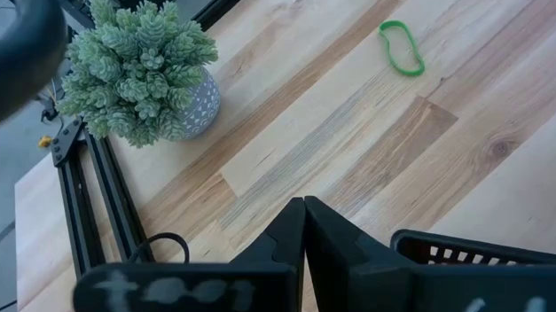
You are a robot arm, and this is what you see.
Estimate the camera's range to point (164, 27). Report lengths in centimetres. About 24.4 centimetres.
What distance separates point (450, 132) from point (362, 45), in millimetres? About 133 millimetres.
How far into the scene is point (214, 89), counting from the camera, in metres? About 0.319 metres.
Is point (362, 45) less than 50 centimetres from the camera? Yes.
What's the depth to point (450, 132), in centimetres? About 22.7 centimetres.
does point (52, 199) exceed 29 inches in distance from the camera No.
